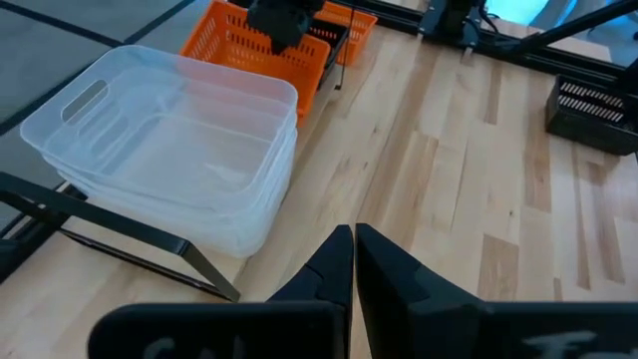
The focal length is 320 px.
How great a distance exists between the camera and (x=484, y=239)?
16.78 inches

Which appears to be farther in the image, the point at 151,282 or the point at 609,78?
the point at 609,78

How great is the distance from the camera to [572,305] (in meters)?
0.035

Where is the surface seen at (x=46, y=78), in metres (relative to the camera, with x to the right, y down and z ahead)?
(-1.540, -0.588, 1.784)

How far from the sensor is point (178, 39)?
2093 mm

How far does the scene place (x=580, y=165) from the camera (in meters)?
0.523

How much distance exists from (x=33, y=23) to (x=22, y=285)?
8.484ft

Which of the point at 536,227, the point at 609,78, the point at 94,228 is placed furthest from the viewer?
the point at 609,78

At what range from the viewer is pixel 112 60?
1.065ft

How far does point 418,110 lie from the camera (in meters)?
0.569

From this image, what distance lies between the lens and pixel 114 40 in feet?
6.678

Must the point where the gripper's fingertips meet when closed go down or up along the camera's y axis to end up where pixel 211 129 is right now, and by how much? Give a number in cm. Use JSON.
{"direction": "up", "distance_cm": 8.5}

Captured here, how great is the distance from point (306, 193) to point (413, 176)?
16.3 centimetres

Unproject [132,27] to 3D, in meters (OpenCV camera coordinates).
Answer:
(-1.271, -1.044, 2.138)

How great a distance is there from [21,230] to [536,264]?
0.620m

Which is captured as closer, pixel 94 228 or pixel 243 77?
pixel 243 77

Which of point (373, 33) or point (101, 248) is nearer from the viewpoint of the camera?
point (101, 248)

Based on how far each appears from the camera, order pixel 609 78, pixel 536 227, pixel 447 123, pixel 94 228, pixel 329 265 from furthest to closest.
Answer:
pixel 609 78 → pixel 447 123 → pixel 536 227 → pixel 94 228 → pixel 329 265

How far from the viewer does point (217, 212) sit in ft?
0.859

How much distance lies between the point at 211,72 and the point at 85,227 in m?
0.236

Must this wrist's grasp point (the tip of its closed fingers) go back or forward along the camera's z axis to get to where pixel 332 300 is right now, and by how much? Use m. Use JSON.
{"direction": "back", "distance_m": 0.051}

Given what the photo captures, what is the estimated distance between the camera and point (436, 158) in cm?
50.4

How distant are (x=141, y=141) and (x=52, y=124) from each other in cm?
11.1

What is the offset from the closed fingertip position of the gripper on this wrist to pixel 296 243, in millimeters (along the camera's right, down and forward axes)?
(-42, 56, 291)

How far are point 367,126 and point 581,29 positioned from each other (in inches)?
18.27

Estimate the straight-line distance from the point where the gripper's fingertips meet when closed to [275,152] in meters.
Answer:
0.188

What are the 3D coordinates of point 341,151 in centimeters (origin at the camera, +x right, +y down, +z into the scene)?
(3.0, -5.0, 49.7)
